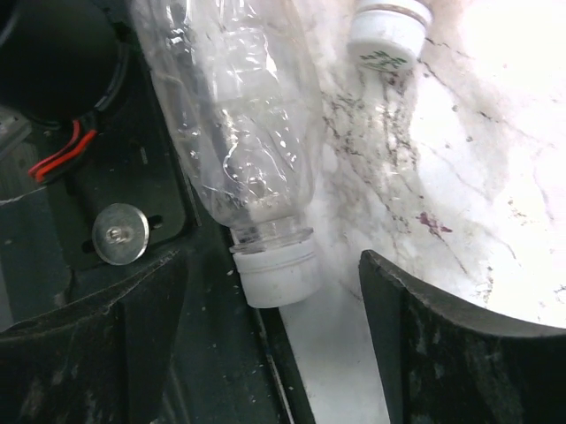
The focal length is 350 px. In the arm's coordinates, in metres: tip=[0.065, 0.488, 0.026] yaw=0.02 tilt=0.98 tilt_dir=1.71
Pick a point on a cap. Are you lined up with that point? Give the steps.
Cap: at (387, 33)
Spot straight below the gripper: (272, 259)
Error right in the picture ≈ 0.050 m
Error up in the picture ≈ 0.083 m
Picture right, in the arm's axes = (cos(yaw), sin(yaw)) = (cos(0.02), sin(0.02)) = (1.000, 0.020)
Picture up, in the arm's axes = (-sin(yaw), cos(yaw)) = (-0.020, 1.000)
Move = error right × picture right + error up × picture up = 0.050 × (1.000, 0.020) + 0.083 × (-0.020, 1.000) = (0.048, 0.084) m
Target = tip + move = (0.065, 0.488) + (0.048, 0.084) = (0.113, 0.572) m
Distance to move = √(0.048² + 0.084²) = 0.097 m
Lined up (within 0.02 m)? 0.097 ≥ 0.02, so no
